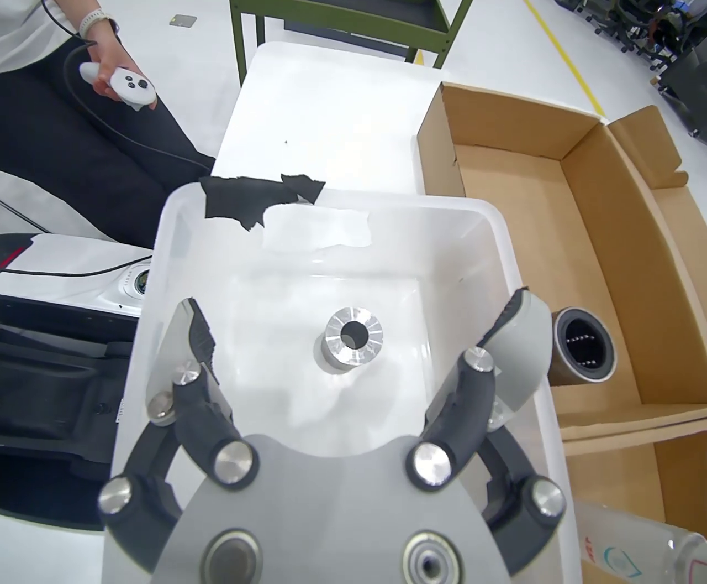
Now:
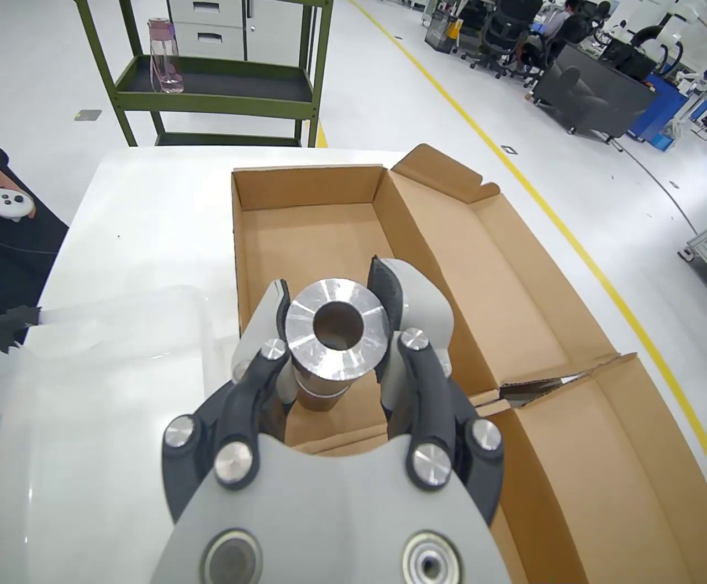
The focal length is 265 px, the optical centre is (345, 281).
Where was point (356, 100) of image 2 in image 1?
[465, 44]
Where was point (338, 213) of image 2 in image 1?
[524, 165]
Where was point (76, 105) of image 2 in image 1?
[171, 7]
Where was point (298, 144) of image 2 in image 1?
hidden
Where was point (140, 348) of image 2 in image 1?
[327, 273]
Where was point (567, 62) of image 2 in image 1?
[705, 55]
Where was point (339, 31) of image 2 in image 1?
out of view
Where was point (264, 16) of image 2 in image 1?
out of view
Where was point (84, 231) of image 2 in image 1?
[249, 127]
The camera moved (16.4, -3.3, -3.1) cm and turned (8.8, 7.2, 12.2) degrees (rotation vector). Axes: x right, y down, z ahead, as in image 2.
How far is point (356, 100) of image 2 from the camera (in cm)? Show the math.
In image 1: (465, 44)
Lens distortion: too large to triangulate
Depth by eye ≈ 191.9 cm
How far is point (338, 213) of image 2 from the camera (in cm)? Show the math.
In image 1: (524, 165)
Lens distortion: too large to triangulate
Depth by eye ≈ 39.8 cm
